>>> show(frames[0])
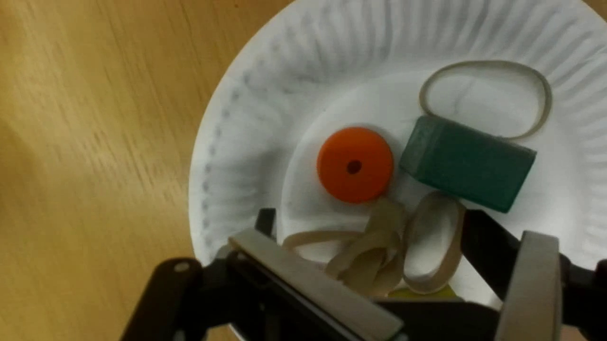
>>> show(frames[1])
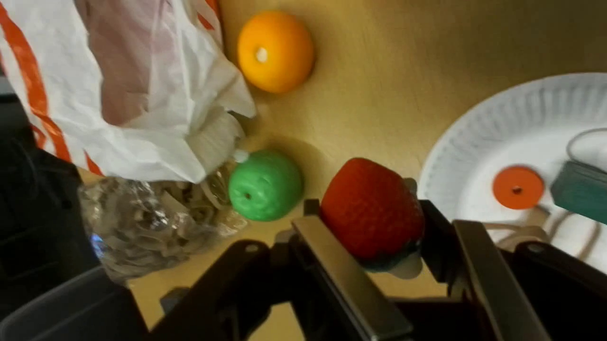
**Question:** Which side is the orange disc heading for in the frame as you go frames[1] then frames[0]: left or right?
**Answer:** left

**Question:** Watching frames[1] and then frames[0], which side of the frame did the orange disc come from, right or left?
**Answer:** right

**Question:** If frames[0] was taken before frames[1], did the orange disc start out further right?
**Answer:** no

